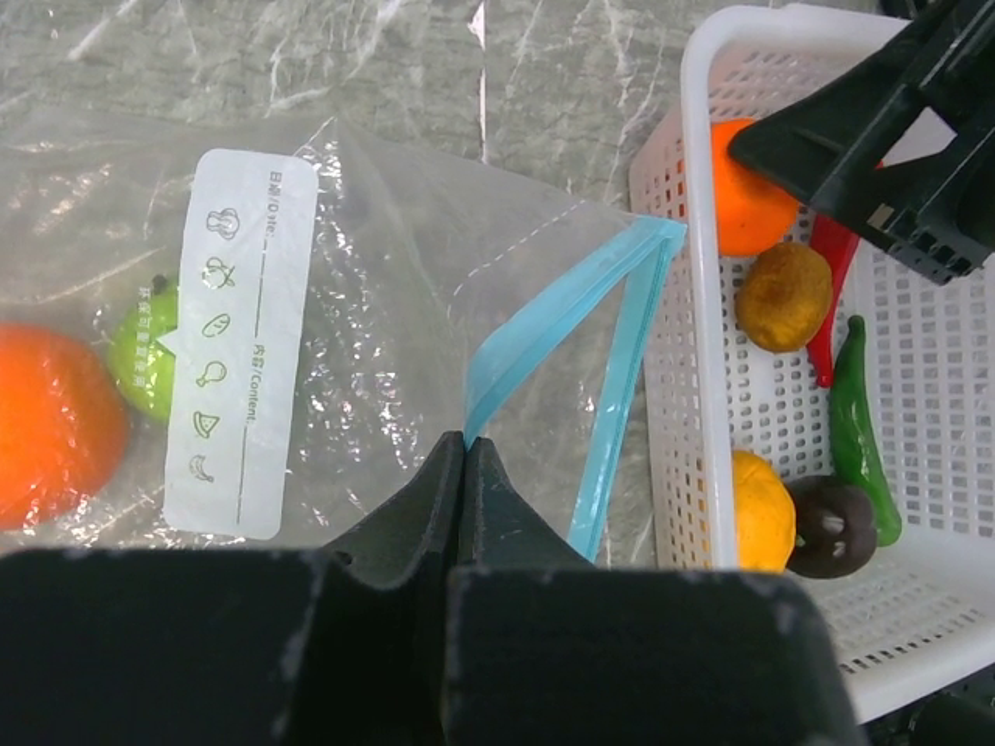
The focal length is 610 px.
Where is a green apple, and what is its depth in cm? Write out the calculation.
Position in the image: (143, 366)
Opposite edges: (139, 409), (146, 291)
Span in the image = √((146 - 139)² + (409 - 291)²) = 118 px
True span ≈ 5.4 cm
Depth = focal length × true span / span in the image = 610 × 5.4 / 118 = 27.9 cm
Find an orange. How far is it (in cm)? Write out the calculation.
Position in the image: (64, 415)
Opposite edges: (64, 336), (64, 512)
Span in the image = 512 - 336 = 176 px
True span ≈ 7.2 cm
Depth = focal length × true span / span in the image = 610 × 7.2 / 176 = 25.0 cm
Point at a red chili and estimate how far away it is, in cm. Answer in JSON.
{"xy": [834, 240], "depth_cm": 39.6}
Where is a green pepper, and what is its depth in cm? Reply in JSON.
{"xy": [851, 428], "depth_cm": 40.3}
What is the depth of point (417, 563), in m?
0.07
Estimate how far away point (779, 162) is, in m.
0.28
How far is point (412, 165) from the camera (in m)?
0.32
